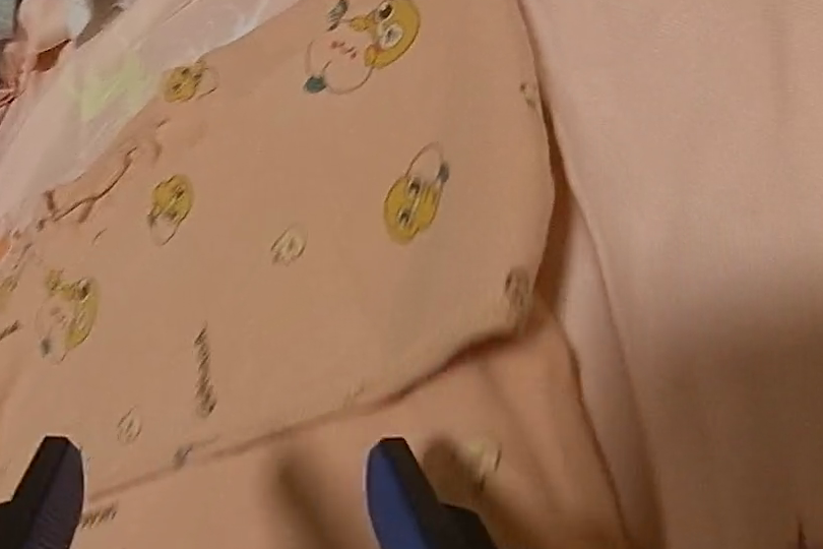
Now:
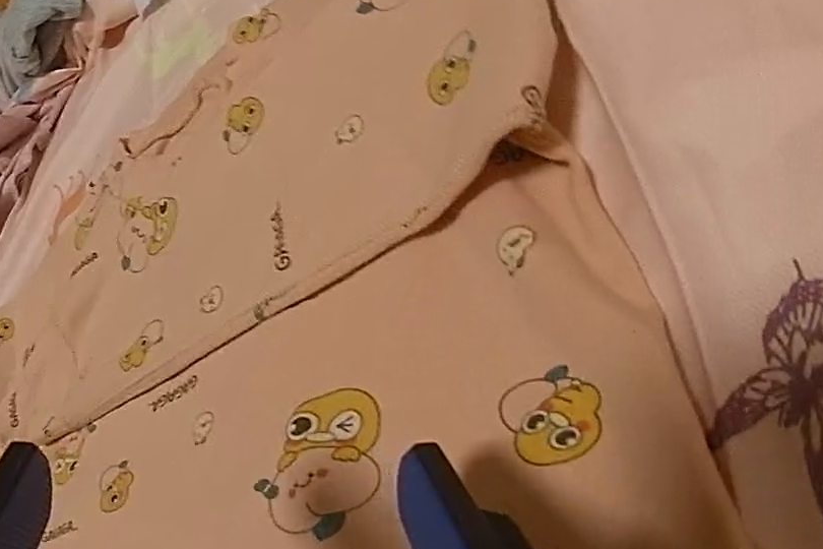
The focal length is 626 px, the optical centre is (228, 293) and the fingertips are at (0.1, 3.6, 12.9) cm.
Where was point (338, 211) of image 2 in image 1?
[271, 353]
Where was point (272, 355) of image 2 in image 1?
[194, 509]
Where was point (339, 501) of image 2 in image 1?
out of view
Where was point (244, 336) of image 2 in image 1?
[165, 477]
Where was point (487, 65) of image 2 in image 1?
[460, 208]
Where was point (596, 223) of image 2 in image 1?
[575, 434]
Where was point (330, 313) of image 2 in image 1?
[257, 476]
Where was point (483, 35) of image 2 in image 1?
[457, 159]
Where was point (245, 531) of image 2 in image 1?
out of view
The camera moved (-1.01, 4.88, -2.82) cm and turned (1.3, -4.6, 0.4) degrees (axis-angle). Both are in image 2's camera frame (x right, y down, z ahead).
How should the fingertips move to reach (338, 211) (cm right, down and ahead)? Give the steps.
Same point in image 1: (271, 353)
Lens distortion: small
With the camera's turn undone = (271, 353) rotated by (-1.3, 4.6, -0.4) degrees = (323, 367)
Parallax in y = 367 - 211 = 156 px
Pixels from centre = 367 - 293 = 74 px
Depth = (focal length * move down - pixels from centre * move ahead) / parallax = (626 * 4.88 - 74 * (-2.82)) / 156 = (3054.88 - (-208.68)) / 156 = 3263.56 / 156 = 20.9 cm
Right of the camera = (x - centre x) * depth / focal length = (338 - 228) * 20.9 / 626 = 3.7 cm
Down from the camera = (y - centre y) * depth / focal length = (211 - 293) * 20.9 / 626 = -2.7 cm
Offset = (right, down, depth) - fingertips = (3.7, -2.7, 20.9) - (0.1, 3.6, 12.9) = (3.6, -6.3, 8.0) cm
Between the fingers? no
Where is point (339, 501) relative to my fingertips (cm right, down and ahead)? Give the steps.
Same point in image 1: out of view, so can't triangulate
Depth ~ 16.0 cm
Right of the camera ~ 3.0 cm
Down from the camera ~ 5.6 cm
Offset = (right, down, depth) - fingertips = (3.0, 5.6, 16.0) - (0.1, 3.6, 12.9) = (2.9, 2.0, 3.1) cm
Between the fingers? no
